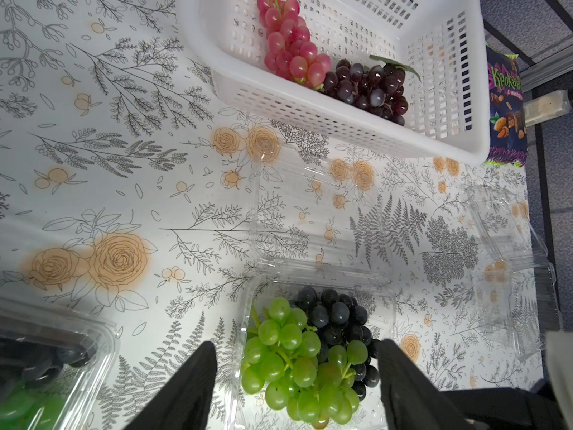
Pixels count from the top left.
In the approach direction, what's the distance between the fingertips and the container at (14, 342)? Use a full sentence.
Depth-wise, along the approach, the container at (14, 342) lies in front of the fingers by 3.4 cm.
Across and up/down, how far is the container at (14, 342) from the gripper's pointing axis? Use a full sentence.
It's 16.6 cm left and 4.1 cm down in the gripper's frame.
